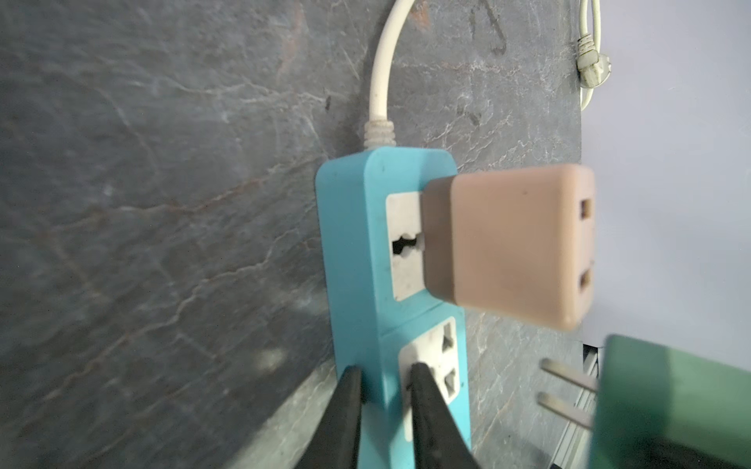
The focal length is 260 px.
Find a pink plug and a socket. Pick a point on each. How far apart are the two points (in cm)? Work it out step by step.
Pink plug: at (507, 247), depth ~ 7.1 cm
Socket: at (357, 252), depth ~ 8.5 cm
Gap across the image ~ 4.2 cm
Depth gap = 8.5 - 7.1 = 1.4 cm
Straight-line distance = sqrt(gap across the image**2 + depth gap**2) = sqrt(4.2**2 + 1.4**2) = 4.4 cm
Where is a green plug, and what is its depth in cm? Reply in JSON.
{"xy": [671, 405], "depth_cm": 6.1}
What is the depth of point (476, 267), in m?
0.079
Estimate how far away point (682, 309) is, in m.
0.366
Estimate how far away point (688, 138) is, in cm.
31.3
